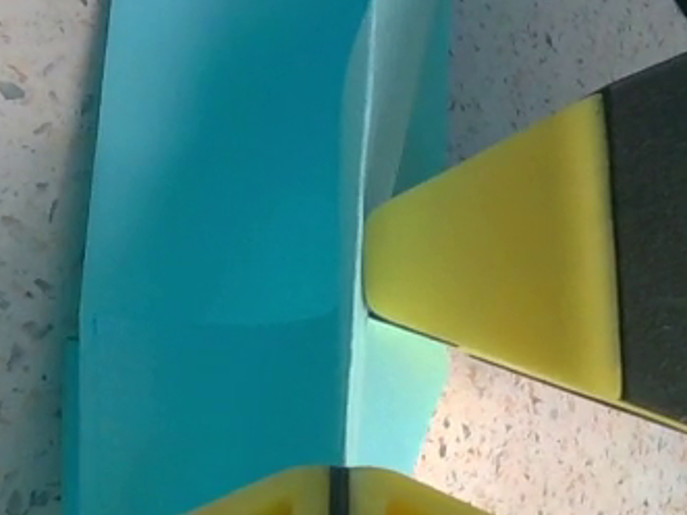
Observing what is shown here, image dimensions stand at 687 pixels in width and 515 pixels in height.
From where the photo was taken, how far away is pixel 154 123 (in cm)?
13.5

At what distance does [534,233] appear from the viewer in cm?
9.9

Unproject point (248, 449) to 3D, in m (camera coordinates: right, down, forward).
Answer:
(-0.016, 0.032, 0.137)

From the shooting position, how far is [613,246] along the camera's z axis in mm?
94

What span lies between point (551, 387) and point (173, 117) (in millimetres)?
132

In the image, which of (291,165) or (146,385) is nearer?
(146,385)

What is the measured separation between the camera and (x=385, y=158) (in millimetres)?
174

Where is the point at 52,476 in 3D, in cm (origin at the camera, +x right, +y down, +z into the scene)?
(-4.2, 3.1, 11.7)

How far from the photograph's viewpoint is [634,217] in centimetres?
9.3

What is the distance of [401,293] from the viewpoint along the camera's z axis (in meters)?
0.115

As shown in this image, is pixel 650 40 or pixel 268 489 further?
pixel 650 40

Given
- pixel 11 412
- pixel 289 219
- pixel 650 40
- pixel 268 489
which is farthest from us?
pixel 650 40

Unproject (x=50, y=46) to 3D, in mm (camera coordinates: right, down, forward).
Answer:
(-46, -33, 123)

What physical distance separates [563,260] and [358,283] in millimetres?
37

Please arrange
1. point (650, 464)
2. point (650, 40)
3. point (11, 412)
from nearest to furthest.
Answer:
point (11, 412) → point (650, 464) → point (650, 40)

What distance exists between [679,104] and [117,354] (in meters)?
0.087

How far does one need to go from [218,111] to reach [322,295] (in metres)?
0.040

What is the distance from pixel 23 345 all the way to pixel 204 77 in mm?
57

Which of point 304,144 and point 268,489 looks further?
point 304,144

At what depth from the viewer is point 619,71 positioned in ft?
0.916

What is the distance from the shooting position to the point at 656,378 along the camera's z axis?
0.304 feet

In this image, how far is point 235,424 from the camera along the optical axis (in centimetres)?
13.7
